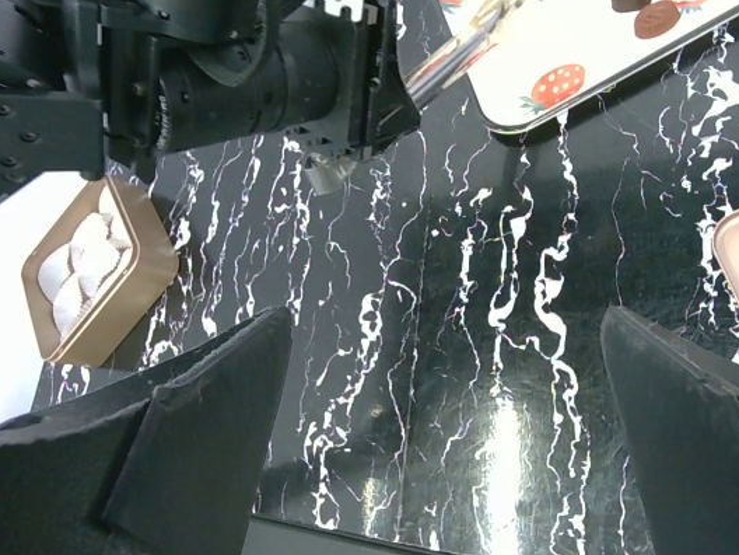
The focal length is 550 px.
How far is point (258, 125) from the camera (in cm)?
27.9
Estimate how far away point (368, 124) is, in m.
0.33
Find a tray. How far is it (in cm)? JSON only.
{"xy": [151, 271], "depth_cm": 63.1}
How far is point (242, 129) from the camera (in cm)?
27.4
